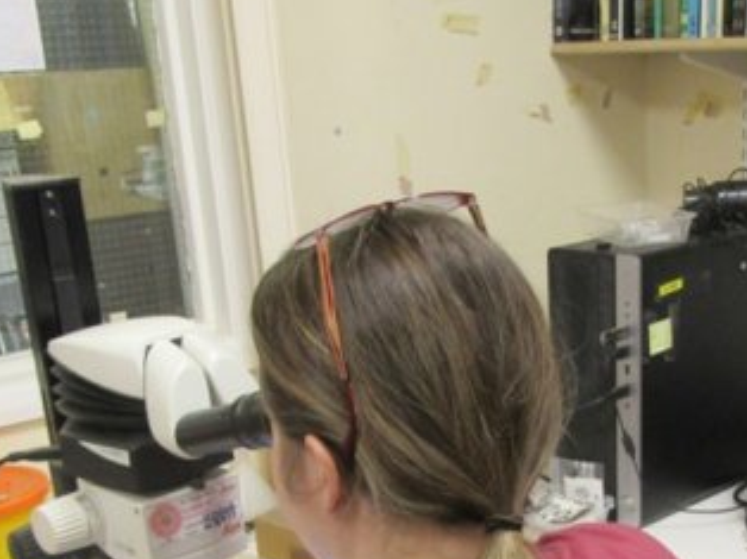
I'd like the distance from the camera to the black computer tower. 2.16 m
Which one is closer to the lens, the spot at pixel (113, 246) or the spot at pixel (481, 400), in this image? The spot at pixel (481, 400)
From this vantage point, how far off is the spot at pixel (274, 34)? 2.26 m
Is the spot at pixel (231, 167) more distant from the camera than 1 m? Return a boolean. True
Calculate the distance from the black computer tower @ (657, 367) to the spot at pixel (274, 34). 0.67 m
